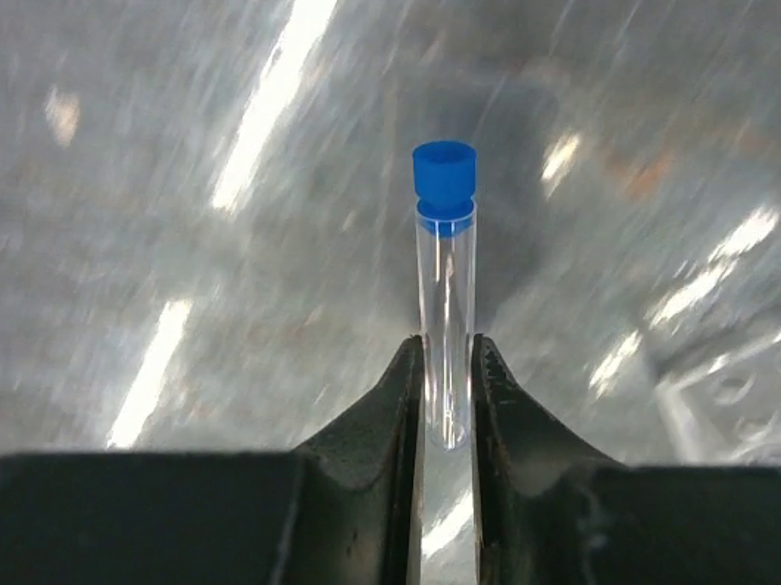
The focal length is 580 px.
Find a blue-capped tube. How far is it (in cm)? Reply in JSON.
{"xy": [443, 163], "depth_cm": 11.2}
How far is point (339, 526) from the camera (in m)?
0.047
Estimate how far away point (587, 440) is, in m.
0.178
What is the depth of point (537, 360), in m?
0.160
